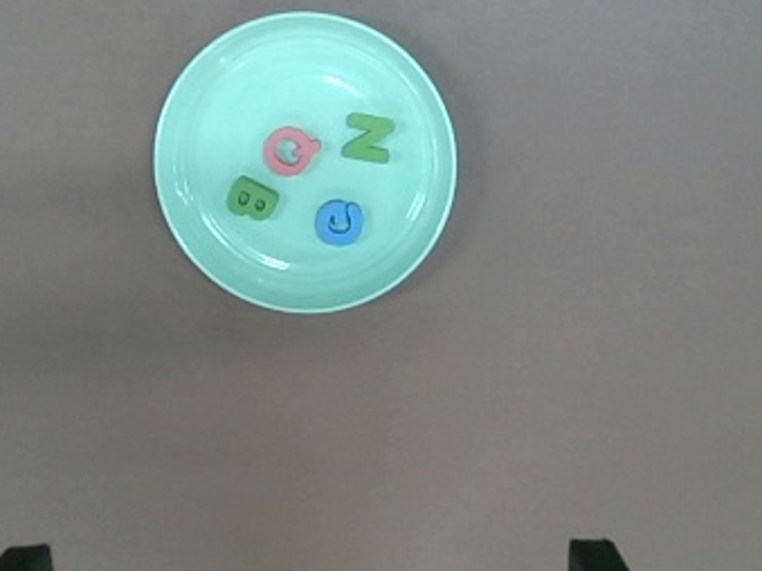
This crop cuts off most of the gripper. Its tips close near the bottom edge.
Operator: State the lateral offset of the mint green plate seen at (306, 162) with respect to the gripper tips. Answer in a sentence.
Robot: The horizontal offset in the image from the tool tip to the mint green plate seen at (306, 162) is 2.7 centimeters left.
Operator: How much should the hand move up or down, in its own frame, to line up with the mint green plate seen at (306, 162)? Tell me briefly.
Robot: Move the gripper 6.2 centimeters up.
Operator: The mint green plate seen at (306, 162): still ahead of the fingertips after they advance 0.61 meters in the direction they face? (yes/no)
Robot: No
